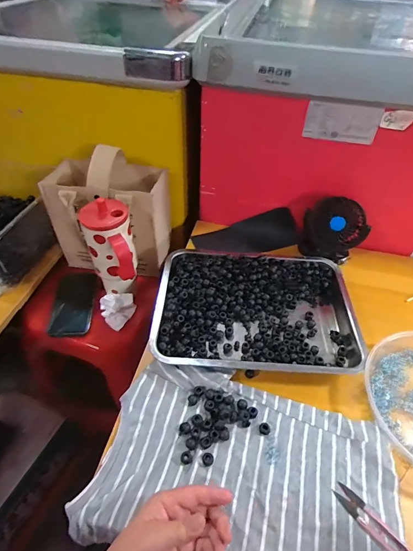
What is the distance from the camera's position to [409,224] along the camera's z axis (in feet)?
2.22

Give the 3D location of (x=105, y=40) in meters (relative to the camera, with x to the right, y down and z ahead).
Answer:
(-0.340, -0.790, 1.089)

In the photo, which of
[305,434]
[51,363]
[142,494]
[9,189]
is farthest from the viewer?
[9,189]

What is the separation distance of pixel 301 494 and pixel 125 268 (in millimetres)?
431

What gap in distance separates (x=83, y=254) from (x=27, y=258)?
114 mm

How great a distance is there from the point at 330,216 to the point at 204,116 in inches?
12.49

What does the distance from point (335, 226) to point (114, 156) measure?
453 millimetres

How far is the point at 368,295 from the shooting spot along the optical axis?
637mm

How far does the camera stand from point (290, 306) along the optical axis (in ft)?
2.01

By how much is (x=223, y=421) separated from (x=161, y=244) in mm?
409

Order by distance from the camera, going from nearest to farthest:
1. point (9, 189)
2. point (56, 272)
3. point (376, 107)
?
1. point (376, 107)
2. point (56, 272)
3. point (9, 189)

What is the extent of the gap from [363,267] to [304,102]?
36.6 cm

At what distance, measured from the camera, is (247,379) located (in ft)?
1.70

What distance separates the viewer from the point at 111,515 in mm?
401

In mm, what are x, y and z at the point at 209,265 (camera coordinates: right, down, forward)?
(6, -20, 634)

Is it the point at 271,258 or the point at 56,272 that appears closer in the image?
the point at 271,258

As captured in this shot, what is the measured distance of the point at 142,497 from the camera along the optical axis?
0.41 m

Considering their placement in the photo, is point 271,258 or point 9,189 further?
point 9,189

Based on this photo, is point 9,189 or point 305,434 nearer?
point 305,434

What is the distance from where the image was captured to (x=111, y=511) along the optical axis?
40.3cm

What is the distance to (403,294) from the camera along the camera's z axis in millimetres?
657

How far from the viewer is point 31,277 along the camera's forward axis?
2.295 ft

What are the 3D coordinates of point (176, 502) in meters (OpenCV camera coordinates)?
(-0.034, 0.253, 0.372)
